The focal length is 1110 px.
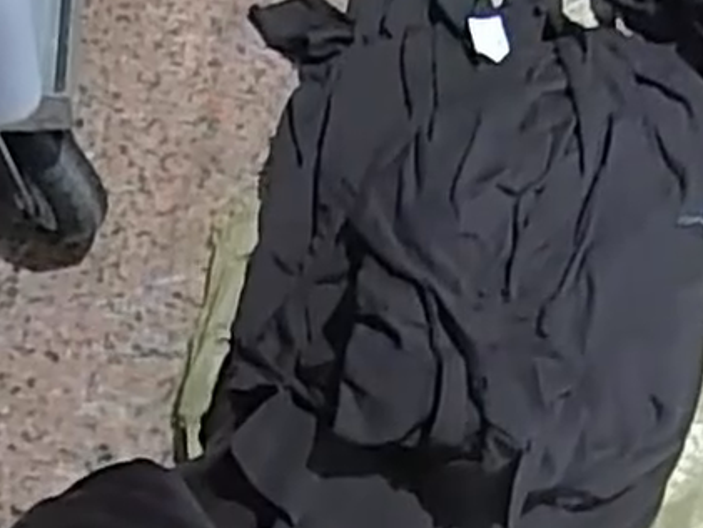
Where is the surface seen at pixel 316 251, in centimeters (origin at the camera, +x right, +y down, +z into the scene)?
(-3.1, -1.1, 99.8)

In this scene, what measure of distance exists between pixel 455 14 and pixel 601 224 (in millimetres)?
342

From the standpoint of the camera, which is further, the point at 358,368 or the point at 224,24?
the point at 224,24

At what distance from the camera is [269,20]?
49.33 inches

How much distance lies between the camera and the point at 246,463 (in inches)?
33.34

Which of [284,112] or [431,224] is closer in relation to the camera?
[431,224]

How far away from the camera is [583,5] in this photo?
1261mm

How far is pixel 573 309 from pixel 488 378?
0.480ft

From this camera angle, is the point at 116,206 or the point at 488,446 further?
the point at 116,206

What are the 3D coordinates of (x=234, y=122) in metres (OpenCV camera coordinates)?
(-0.121, -0.146, 1.169)

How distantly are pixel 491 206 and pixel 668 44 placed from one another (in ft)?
1.163

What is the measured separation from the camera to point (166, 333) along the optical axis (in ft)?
3.311

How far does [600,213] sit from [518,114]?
123 millimetres

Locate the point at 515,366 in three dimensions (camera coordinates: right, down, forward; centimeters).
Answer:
(12.7, 8.0, 85.9)

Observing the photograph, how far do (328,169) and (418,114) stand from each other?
101 millimetres

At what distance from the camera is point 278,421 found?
854mm

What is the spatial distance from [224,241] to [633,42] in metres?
0.491

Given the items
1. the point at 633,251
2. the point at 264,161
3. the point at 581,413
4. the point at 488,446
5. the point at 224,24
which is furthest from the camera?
the point at 224,24

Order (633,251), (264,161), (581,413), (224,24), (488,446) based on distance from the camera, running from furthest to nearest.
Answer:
(224,24)
(264,161)
(633,251)
(581,413)
(488,446)

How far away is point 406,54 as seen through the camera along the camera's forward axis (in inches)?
45.75

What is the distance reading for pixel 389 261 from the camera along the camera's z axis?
36.82 inches

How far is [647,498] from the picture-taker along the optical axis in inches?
35.92

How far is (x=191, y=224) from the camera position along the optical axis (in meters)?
1.088
